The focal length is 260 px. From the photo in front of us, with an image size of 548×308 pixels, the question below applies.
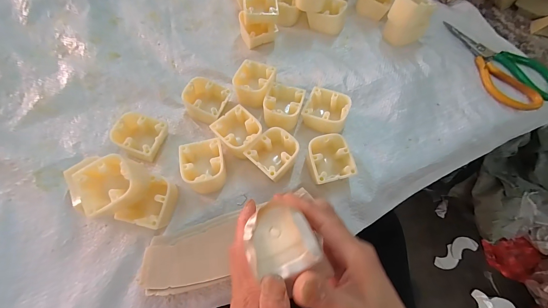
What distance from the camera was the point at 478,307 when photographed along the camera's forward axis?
89.4cm

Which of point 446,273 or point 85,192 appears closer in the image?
point 85,192

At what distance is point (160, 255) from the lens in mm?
259

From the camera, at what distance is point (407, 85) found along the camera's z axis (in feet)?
1.249

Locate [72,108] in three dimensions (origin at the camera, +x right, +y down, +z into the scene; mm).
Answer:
(-284, -65, 367)

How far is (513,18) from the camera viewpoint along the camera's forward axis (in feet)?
1.521

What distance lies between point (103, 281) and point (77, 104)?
0.247 meters

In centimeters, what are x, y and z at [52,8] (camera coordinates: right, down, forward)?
(-38.6, -25.3, 45.2)

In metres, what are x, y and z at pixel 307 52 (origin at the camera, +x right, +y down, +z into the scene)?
(0.055, -0.166, 0.423)

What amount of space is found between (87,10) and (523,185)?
3.814 feet

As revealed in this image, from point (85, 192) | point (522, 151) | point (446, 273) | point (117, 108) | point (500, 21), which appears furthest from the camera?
point (446, 273)

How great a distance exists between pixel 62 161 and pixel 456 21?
2.091ft

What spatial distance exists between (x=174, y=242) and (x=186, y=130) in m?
0.154

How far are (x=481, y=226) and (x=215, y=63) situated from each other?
919 millimetres

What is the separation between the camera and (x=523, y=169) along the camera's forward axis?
2.458ft

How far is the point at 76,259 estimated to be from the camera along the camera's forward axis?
0.927 ft

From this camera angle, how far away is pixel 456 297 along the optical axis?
0.919m

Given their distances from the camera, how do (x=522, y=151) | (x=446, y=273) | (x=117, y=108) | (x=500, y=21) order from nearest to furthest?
(x=117, y=108), (x=500, y=21), (x=522, y=151), (x=446, y=273)

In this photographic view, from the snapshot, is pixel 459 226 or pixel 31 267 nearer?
pixel 31 267

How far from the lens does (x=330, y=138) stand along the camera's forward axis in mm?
316

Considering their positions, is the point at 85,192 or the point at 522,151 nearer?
the point at 85,192

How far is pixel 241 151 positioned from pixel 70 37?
36.0 centimetres

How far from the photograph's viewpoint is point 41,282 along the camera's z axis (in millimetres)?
272
